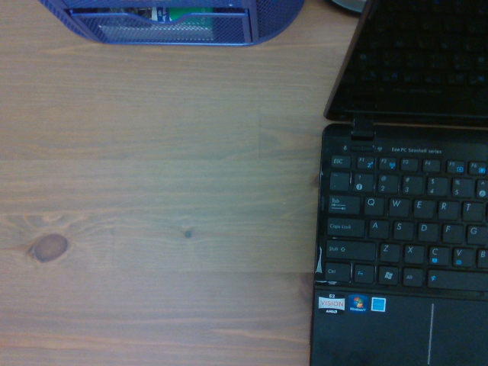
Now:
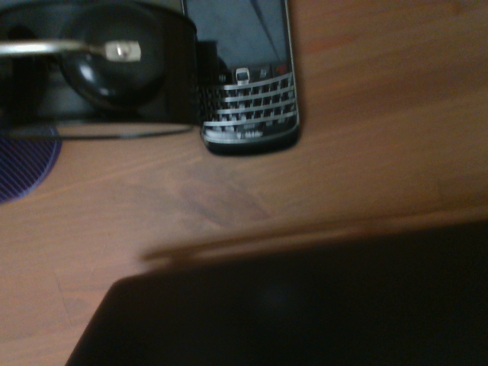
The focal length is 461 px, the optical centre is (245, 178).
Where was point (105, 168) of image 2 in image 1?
[329, 27]
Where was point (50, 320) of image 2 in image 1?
[246, 136]
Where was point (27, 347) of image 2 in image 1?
[219, 154]
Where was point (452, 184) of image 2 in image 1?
out of view
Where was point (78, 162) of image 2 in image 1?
[310, 18]
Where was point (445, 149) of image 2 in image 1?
out of view
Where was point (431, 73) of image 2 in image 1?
out of view
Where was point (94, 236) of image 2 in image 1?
[304, 77]
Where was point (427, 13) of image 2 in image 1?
out of view
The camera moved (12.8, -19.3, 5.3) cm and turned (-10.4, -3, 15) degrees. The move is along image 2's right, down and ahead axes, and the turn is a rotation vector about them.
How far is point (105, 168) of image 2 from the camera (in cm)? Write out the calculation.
Match in image 1: (329, 27)
Lens distortion: small
Without the rotation = (329, 27) rotated by (10.4, 3, -15) degrees = (305, -96)
Disparity in y = -96 - 168 = -264 px
Pixels from centre = -96 - 178 = -274 px
Depth = (focal length * move down - pixels from centre * move ahead) / disparity = (461 * (-19.3) - (-274) * 5.3) / (-264) = (-8897.3 - (-1452.2)) / (-264) = -7445.1 / (-264) = 28.2 cm
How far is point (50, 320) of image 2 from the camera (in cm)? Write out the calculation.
Match in image 1: (246, 136)
Lens distortion: small
Without the rotation = (246, 136) rotated by (10.4, 3, -15) degrees = (248, 48)
Disparity in y = 48 - 320 = -272 px
Pixels from centre = 48 - 178 = -130 px
Depth = (focal length * move down - pixels from centre * move ahead) / disparity = (461 * (-19.3) - (-130) * 5.3) / (-272) = (-8897.3 - (-689)) / (-272) = -8208.3 / (-272) = 30.2 cm
